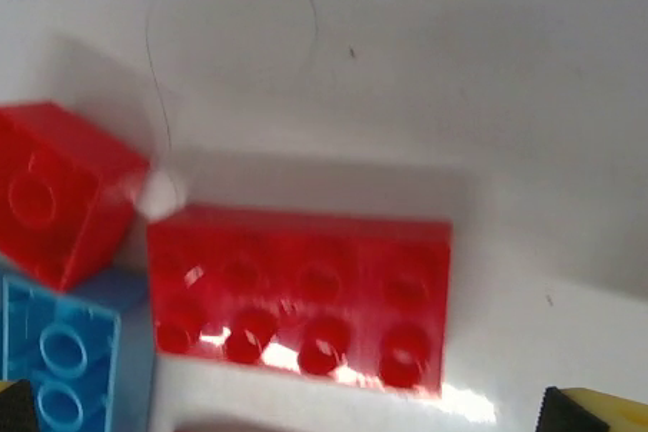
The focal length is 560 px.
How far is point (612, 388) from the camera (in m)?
0.12
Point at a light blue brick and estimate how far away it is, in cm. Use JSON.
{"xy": [83, 342], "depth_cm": 12.9}
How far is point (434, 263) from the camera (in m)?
0.10
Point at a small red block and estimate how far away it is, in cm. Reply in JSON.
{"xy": [55, 185], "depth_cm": 12.0}
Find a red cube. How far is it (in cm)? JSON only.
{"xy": [331, 296], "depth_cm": 11.1}
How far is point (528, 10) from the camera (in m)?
0.11
